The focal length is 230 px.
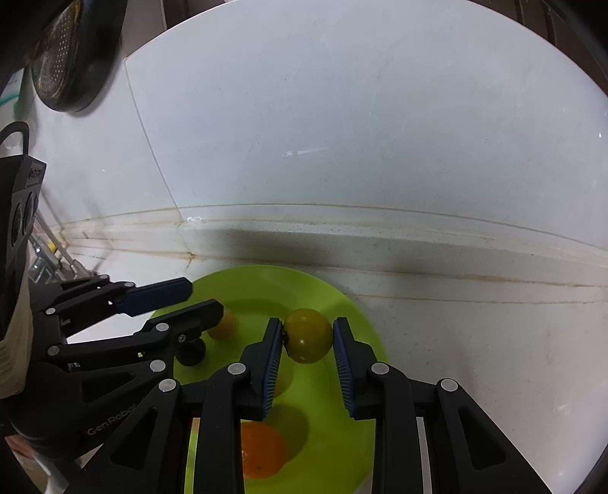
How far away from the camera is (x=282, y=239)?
217 millimetres

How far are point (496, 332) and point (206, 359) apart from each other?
25.7 centimetres

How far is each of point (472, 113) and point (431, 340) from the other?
6.94 inches

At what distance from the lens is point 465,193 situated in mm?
154

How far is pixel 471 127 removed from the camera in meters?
0.114

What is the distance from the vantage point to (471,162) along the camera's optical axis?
0.437ft

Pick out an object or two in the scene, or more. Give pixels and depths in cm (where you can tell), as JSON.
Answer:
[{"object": "dark strainer", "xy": [72, 57]}, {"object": "orange fruit", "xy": [262, 450], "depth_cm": 9.4}, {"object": "yellow-green fruit", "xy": [308, 340], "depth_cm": 10.2}]

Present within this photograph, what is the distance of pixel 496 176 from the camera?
13.3 cm

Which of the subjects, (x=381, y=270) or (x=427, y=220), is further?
(x=381, y=270)

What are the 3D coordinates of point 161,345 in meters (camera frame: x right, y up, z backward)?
(-0.067, -0.038, -0.087)

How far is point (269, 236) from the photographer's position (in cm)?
21.8

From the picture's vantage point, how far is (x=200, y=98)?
137 mm

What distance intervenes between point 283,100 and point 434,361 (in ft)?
0.732

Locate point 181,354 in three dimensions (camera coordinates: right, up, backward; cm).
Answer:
(-9.9, -7.3, -15.4)

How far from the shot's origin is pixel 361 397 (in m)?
0.064

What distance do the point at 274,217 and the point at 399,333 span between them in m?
0.150

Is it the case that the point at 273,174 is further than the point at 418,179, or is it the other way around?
the point at 273,174

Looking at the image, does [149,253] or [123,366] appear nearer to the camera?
[123,366]
